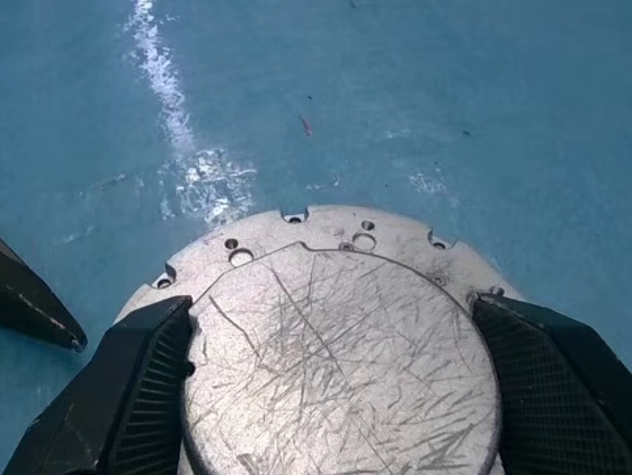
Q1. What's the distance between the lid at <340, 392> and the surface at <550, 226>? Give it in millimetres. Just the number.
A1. 122

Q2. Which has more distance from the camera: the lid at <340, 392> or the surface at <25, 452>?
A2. lid at <340, 392>

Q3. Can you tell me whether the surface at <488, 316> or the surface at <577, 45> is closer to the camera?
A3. surface at <488, 316>

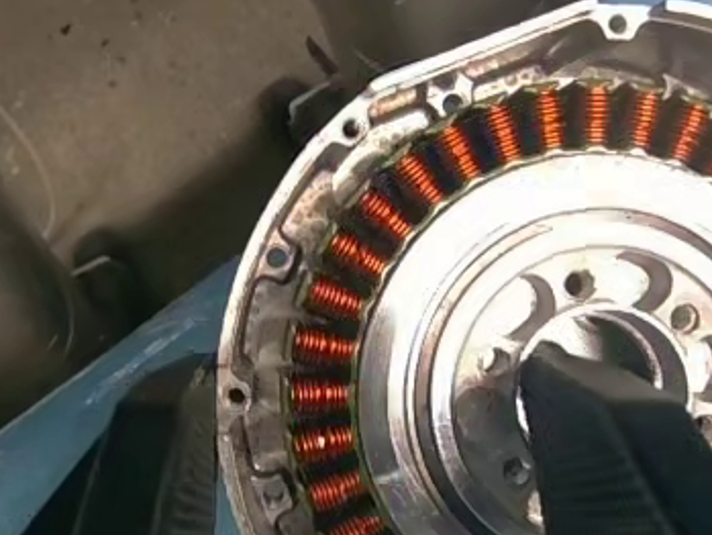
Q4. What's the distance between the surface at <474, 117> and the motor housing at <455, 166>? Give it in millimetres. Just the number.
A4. 6

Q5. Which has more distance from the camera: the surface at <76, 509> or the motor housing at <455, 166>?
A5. motor housing at <455, 166>

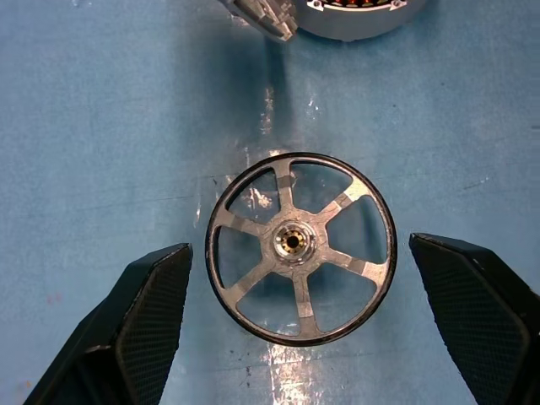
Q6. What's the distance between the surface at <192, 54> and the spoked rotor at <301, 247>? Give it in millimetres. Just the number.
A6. 113

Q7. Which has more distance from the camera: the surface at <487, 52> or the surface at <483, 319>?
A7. surface at <487, 52>

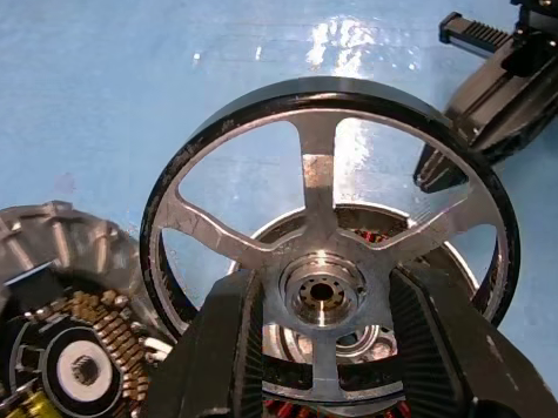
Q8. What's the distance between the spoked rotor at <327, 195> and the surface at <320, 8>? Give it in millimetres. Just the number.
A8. 262

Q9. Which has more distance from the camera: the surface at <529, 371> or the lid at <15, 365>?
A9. lid at <15, 365>

